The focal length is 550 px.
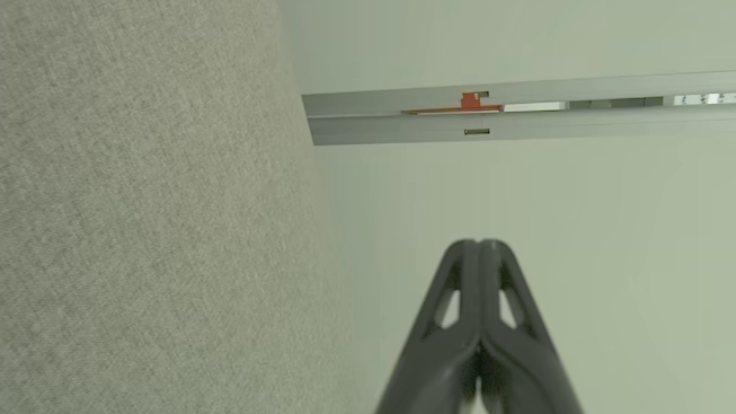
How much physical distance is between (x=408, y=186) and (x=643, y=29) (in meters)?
0.381

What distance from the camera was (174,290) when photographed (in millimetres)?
258

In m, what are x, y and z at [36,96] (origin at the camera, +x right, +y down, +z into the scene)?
(-0.105, -0.036, 0.196)

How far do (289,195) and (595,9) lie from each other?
475mm

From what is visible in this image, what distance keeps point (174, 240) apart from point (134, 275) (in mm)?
29

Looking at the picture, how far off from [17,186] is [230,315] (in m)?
0.134

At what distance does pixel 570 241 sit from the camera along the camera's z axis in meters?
0.816

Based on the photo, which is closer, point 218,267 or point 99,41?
point 99,41

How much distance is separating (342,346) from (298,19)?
440 mm

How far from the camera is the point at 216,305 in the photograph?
288 millimetres

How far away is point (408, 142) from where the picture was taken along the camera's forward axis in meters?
0.788

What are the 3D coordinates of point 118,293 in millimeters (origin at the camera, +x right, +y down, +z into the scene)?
(-93, 33, 226)

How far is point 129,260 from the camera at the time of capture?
0.233 meters

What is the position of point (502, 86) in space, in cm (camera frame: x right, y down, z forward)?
(17.9, -16.1, 71.6)

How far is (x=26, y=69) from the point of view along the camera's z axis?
19.3cm

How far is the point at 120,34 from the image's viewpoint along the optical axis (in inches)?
9.28

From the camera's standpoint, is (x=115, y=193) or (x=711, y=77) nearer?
(x=115, y=193)

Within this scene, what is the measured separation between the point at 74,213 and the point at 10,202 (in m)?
0.025

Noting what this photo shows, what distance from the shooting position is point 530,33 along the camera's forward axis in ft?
2.207

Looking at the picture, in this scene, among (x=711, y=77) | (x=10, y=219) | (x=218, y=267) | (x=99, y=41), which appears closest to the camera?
(x=10, y=219)

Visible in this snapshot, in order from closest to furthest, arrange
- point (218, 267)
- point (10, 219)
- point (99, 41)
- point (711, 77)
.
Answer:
point (10, 219), point (99, 41), point (218, 267), point (711, 77)

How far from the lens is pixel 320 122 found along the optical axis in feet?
2.640

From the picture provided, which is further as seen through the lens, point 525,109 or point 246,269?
point 525,109
